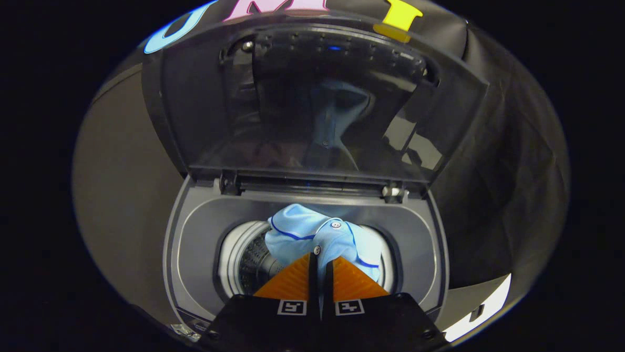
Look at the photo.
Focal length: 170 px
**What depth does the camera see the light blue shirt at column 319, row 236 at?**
0.143 metres.

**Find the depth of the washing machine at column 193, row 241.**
0.172 metres.

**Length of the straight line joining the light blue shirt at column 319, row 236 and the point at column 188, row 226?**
0.168 metres.

